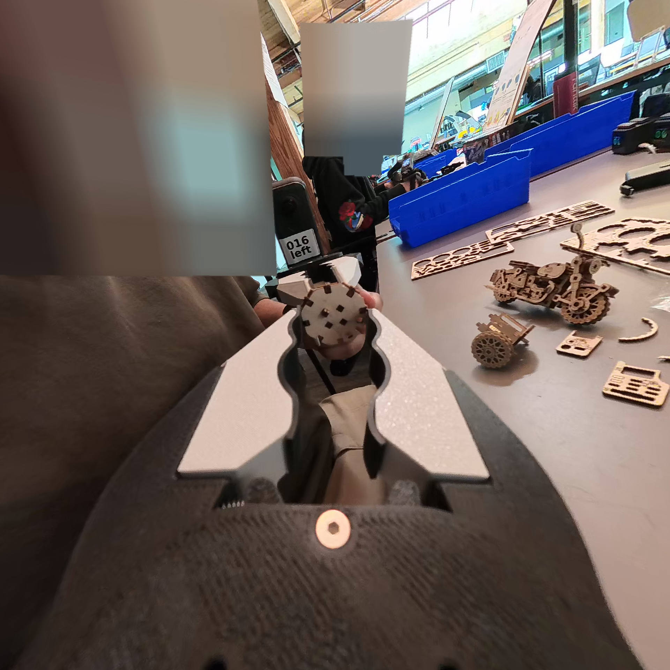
(1) Check which of the spot at 258,310 and the drum at 333,315 is farther from the camera.
Solution: the spot at 258,310
(2) The finished wooden motorcycle at 551,290 — depth, in cm? Round it.
Solution: approx. 28 cm
(3) Would you say the spot at 38,484 is behind the spot at 398,266, depth-wise, from the camera's view?
Solution: no
(4) Does the blue bin at 460,203 sit beyond the 100 cm mark from the camera?
Solution: no
(5) Give an estimate of the distance between the finished wooden motorcycle at 551,290 and the drum at 333,315. (Unit: cm) Round it.
Solution: approx. 25 cm
(6) What's farther from the viewpoint: the spot at 483,382 or the spot at 90,415?
Solution: the spot at 483,382
(7) What is the Euclidean distance between the spot at 38,484 and the blue bin at 460,203, in cm? Round it.
Solution: approx. 74 cm
(8) please estimate depth for the spot at 18,555
(Unit: cm) Round it.
Solution: approx. 14 cm
